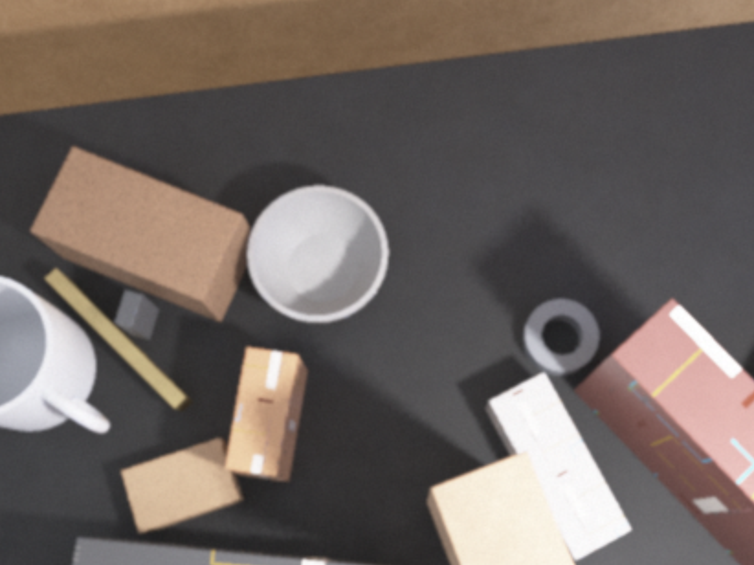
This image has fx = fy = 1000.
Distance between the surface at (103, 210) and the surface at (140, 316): 3.2 in
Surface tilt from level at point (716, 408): 0 deg
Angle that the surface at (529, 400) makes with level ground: 0 deg
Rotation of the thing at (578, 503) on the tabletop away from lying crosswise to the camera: 63 deg
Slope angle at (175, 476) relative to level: 0 deg
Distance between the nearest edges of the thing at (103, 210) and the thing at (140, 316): 0.4 in
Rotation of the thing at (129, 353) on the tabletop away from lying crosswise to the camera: 45 deg
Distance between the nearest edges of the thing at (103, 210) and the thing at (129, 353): 0.5 in
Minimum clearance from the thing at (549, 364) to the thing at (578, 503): 0.4 in
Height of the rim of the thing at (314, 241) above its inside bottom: 1.6 in
